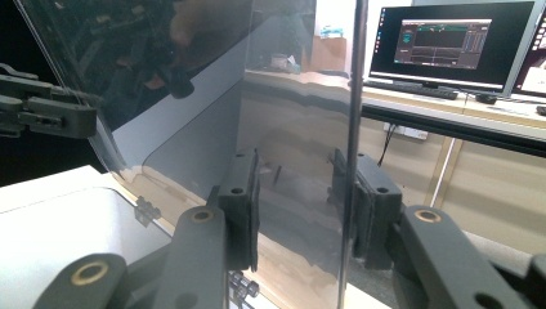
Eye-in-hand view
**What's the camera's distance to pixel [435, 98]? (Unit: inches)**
46.1 inches

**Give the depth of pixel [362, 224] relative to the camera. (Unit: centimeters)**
7.7 centimeters

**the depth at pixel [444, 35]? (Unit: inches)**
50.4 inches

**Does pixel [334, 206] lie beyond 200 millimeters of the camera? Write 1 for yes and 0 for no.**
0

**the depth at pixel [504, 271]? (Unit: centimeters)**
6.1 centimeters

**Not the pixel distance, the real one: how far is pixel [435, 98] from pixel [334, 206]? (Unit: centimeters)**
130.0 centimeters

